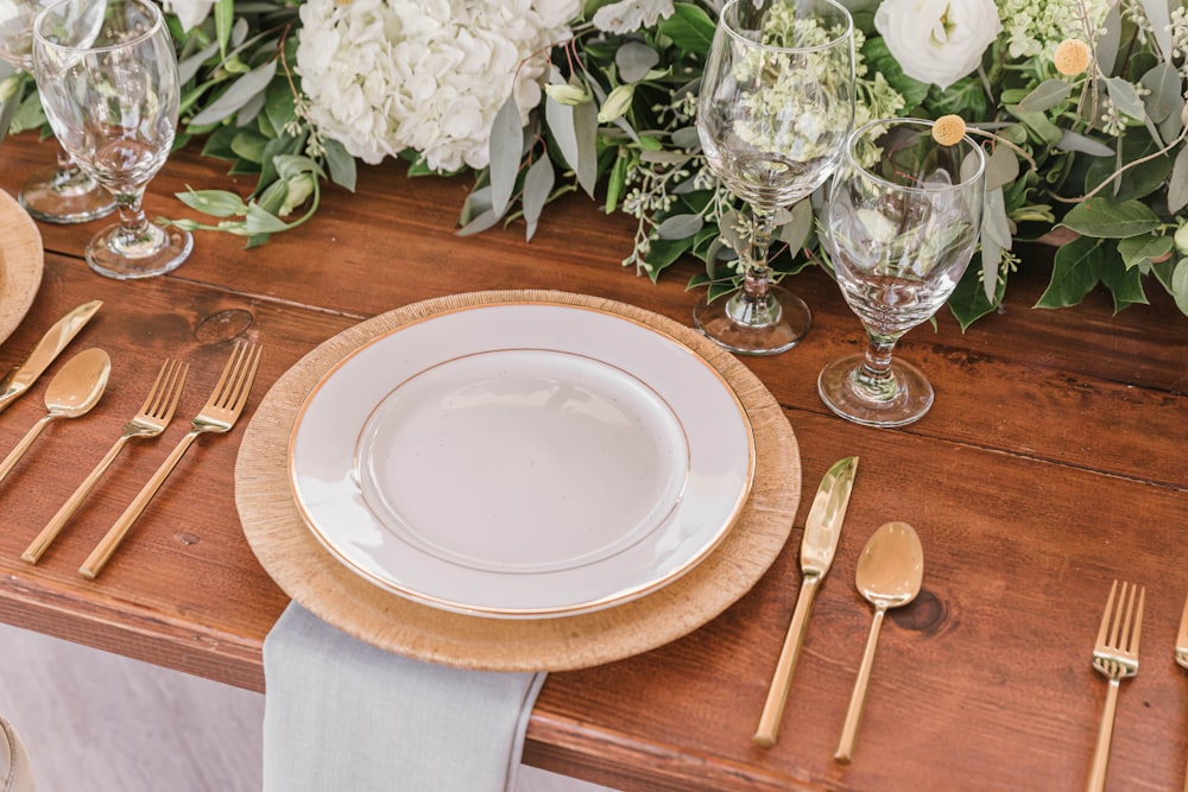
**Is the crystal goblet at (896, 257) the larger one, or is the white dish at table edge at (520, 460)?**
white dish at table edge

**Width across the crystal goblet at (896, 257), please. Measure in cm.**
8.8

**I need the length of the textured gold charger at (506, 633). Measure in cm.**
29.8

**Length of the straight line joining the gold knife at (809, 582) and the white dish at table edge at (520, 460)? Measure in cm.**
18.3

